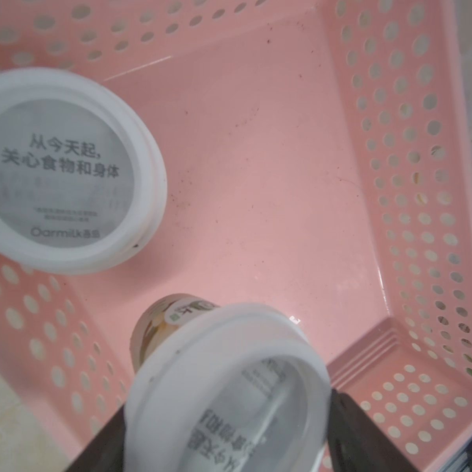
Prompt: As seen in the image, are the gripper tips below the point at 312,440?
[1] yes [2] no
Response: [2]

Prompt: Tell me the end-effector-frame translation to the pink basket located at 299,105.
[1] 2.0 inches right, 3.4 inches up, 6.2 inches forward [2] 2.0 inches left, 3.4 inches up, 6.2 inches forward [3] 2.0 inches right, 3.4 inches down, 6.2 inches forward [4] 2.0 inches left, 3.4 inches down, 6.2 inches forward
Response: [1]

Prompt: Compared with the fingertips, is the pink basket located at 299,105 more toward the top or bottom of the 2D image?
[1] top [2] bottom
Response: [1]

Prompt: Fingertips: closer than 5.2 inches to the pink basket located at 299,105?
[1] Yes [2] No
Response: [2]

